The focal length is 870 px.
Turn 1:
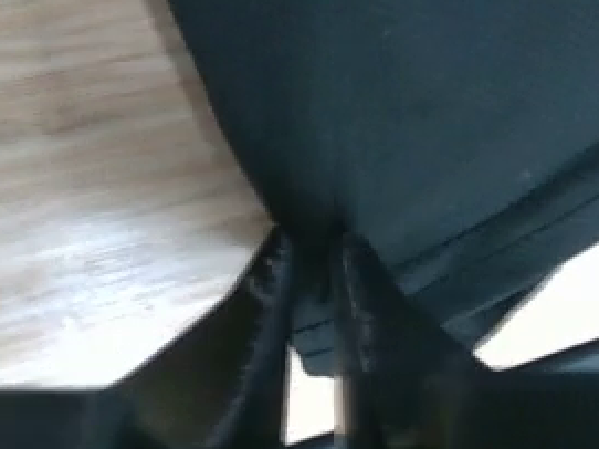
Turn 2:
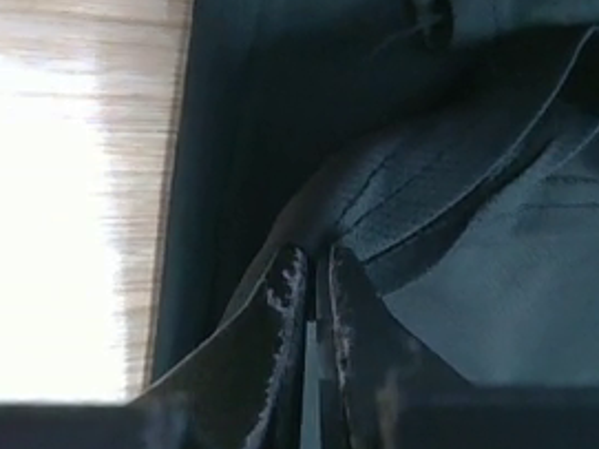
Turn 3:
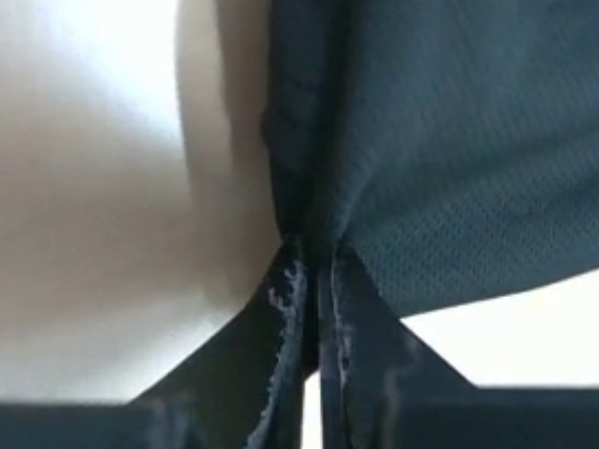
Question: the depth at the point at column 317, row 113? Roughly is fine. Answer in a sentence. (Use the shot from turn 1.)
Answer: I'd say 14 cm.

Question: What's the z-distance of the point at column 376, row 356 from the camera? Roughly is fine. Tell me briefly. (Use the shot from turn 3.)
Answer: Maybe 9 cm.

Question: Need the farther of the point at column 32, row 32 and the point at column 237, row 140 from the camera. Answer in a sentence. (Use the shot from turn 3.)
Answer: The point at column 237, row 140 is farther.

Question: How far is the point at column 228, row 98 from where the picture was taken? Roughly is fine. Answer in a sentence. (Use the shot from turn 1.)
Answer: I'd say 13 cm.

